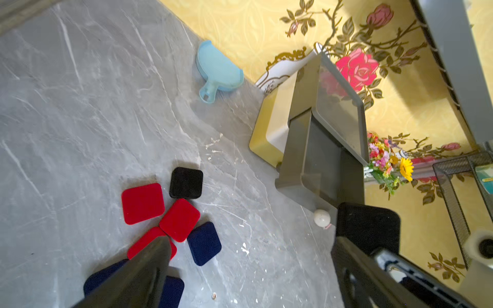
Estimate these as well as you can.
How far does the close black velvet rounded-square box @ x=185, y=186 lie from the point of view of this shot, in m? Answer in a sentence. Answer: I'd estimate 0.333 m.
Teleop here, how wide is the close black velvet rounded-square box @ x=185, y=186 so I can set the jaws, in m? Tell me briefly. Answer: Somewhere near 0.060 m.
